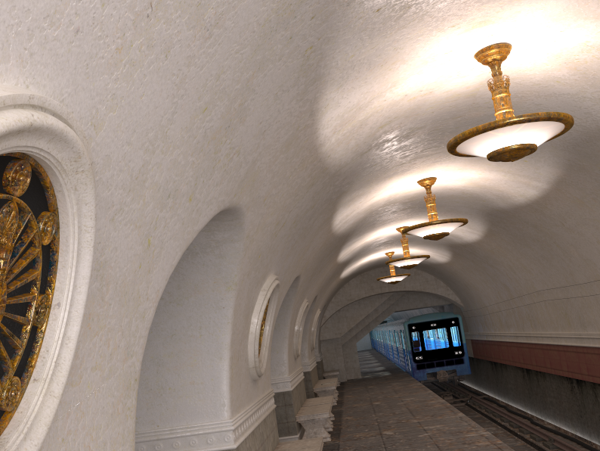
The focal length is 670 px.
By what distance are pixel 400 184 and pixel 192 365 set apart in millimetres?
5245

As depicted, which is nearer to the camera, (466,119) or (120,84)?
(120,84)

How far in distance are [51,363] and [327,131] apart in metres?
3.81

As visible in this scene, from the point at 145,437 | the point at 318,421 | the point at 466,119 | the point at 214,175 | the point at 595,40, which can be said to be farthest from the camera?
the point at 318,421

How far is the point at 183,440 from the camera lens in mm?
6025

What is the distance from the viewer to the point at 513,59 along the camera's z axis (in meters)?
5.95

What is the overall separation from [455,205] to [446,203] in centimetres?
19

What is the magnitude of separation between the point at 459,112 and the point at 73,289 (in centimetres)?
570

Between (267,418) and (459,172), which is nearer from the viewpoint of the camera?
(267,418)

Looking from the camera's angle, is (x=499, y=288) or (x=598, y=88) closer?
(x=598, y=88)

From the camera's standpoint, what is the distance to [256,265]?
6.52 meters

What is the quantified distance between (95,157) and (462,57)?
4.08m

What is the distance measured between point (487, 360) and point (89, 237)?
2224cm

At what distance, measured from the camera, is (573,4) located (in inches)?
197

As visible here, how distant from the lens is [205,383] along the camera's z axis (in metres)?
6.09

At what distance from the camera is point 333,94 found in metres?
5.00

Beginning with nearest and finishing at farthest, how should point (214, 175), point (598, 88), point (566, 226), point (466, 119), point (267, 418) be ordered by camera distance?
point (214, 175), point (598, 88), point (466, 119), point (267, 418), point (566, 226)

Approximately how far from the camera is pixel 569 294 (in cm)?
1295

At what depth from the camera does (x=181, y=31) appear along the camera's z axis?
8.50 ft

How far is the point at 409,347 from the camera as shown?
985 inches

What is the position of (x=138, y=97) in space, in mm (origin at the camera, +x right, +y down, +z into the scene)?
(-611, -482, 2544)

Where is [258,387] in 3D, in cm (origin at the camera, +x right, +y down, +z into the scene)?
(-50, 194, 794)

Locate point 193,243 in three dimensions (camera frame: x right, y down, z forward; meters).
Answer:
(-0.87, 0.15, 5.46)
